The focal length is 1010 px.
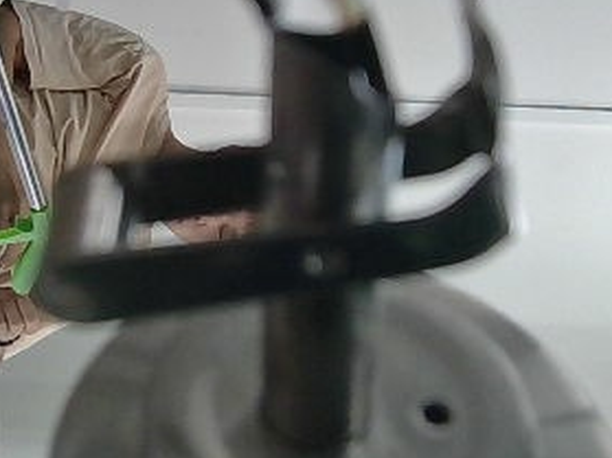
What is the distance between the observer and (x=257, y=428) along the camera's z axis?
179mm

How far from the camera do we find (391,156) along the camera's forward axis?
0.528 feet

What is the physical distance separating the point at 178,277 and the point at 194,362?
0.099 feet

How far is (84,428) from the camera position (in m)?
0.194

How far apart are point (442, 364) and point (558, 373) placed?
26 mm

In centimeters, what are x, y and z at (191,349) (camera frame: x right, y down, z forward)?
(-2.1, 2.2, 19.2)

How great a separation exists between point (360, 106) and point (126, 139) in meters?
1.522

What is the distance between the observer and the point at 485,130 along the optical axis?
0.178m

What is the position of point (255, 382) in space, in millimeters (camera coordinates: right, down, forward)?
(-9, 27, 182)

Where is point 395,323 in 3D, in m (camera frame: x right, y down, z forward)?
(0.017, 0.018, 0.198)

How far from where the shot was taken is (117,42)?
1614mm

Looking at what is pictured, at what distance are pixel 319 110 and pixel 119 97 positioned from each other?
1.487 meters

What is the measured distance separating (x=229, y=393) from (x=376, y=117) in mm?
60

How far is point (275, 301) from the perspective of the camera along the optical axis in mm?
164

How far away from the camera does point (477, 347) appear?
0.198m

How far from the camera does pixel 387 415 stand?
0.602 ft

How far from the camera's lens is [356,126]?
155 mm
